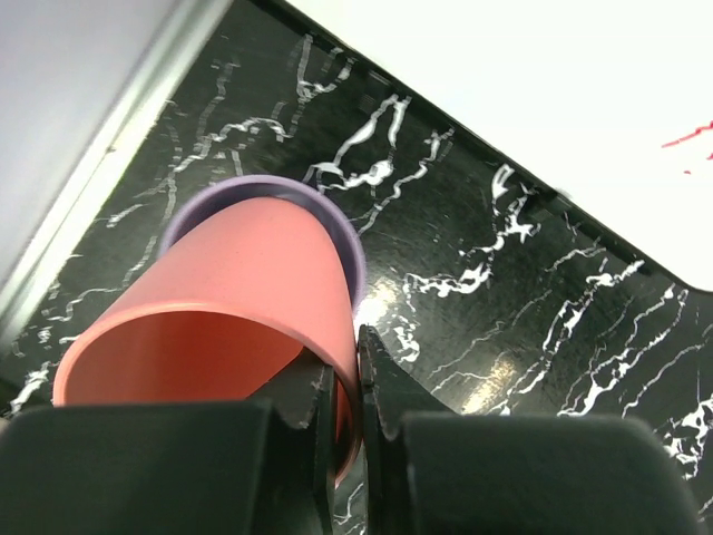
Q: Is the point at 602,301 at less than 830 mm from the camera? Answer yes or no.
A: yes
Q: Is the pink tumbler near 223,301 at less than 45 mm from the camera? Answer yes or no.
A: no
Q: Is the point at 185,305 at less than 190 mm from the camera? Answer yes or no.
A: yes
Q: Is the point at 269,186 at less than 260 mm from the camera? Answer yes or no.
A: yes
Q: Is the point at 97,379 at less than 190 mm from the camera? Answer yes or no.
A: yes
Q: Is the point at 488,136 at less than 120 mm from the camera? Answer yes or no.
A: no
